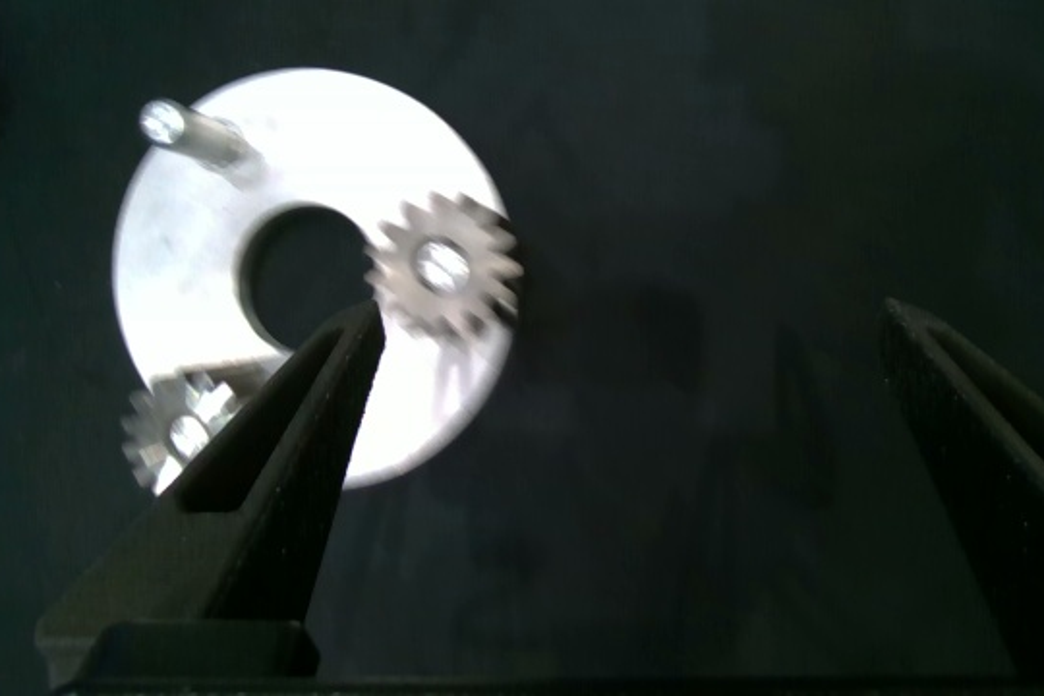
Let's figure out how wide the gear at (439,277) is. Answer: around 0.046 m
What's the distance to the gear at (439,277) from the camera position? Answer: around 0.183 m
